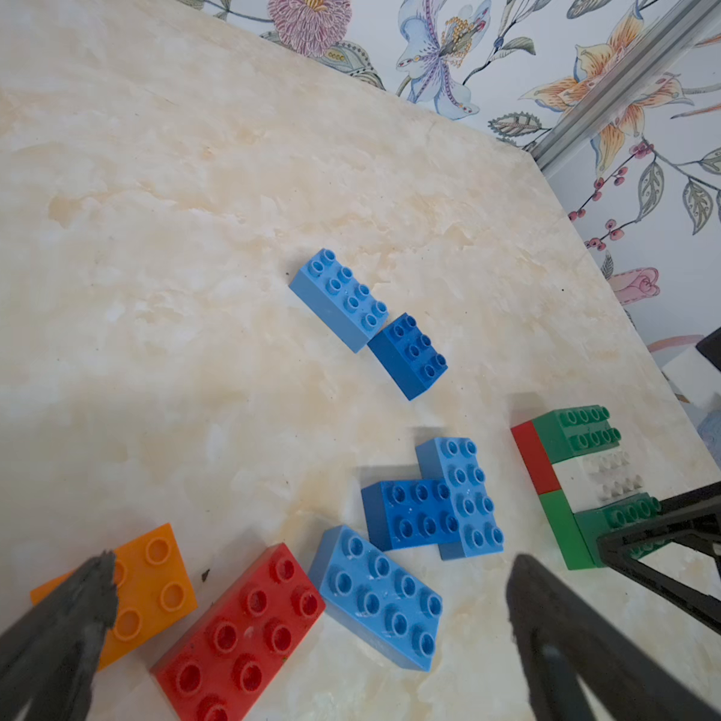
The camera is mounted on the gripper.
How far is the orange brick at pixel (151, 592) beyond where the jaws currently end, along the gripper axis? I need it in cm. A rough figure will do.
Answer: 3
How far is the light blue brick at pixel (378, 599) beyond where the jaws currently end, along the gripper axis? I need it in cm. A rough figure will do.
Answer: 5
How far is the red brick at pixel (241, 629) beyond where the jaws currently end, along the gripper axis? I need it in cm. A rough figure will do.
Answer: 3
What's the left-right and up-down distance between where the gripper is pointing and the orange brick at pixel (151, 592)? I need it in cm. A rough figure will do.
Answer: left 6, down 5
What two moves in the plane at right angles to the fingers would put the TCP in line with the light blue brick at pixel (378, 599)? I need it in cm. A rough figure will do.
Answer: right 3, down 8
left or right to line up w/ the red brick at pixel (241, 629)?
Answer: left
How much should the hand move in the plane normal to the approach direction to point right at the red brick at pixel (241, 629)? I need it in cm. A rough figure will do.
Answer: left 3, down 7
